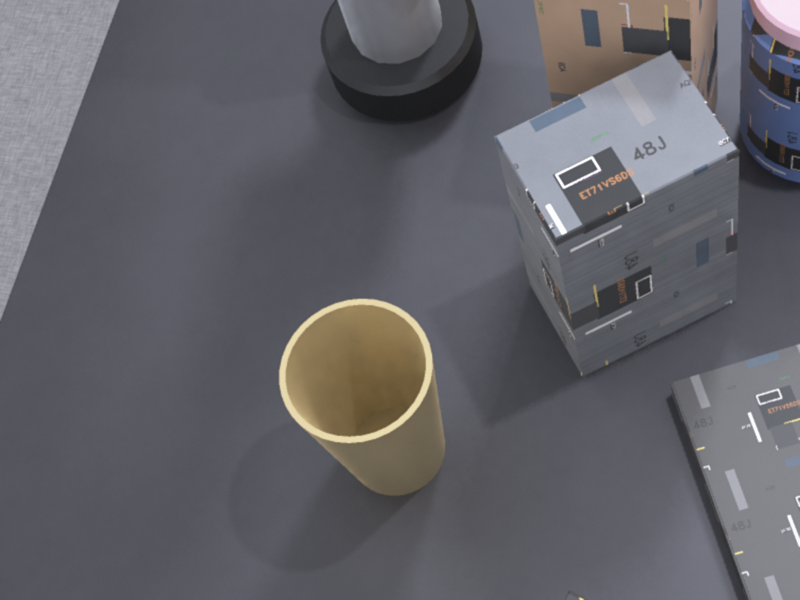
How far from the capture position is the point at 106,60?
0.98 metres

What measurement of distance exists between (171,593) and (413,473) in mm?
146

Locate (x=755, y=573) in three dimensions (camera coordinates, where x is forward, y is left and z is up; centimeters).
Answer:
(74.3, -17.1, -13.2)

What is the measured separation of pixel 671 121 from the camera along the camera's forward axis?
2.296ft

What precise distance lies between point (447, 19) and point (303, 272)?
170 mm

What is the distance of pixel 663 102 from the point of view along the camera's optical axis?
70.5 cm

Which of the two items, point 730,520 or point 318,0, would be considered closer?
point 730,520

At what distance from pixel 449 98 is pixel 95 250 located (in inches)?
8.97

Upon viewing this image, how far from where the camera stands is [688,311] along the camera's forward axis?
80.9cm

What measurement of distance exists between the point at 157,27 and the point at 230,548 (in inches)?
13.86

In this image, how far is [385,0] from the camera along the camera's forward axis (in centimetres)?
83.9

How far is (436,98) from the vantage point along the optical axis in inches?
35.30

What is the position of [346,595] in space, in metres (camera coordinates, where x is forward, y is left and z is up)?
(0.793, 0.027, -0.152)

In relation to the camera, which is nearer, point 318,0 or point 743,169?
point 743,169

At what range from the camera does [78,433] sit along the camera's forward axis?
2.829ft

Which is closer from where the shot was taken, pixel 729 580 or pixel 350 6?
pixel 729 580

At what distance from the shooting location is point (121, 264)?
0.91 m
